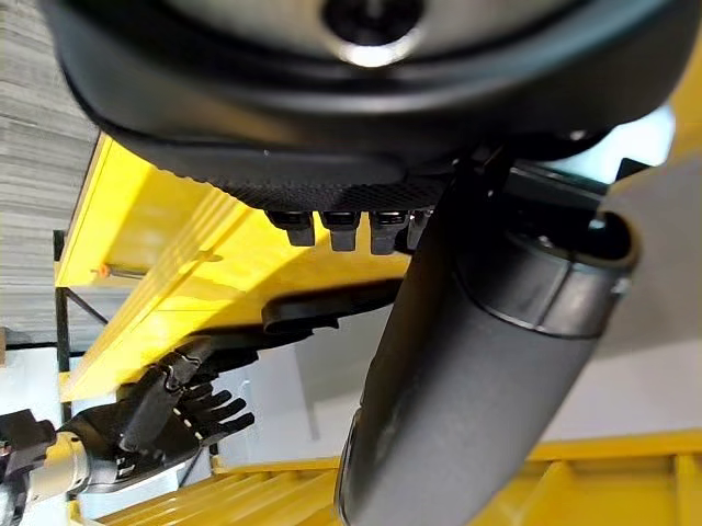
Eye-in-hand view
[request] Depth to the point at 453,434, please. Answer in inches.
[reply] 2.9
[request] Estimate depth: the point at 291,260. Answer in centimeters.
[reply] 42.3
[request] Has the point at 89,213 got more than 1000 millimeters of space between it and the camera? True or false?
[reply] False
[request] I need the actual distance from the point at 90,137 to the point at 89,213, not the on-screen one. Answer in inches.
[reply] 7.4
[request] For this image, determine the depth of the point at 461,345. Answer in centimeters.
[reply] 6.5
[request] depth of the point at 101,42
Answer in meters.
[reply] 0.041
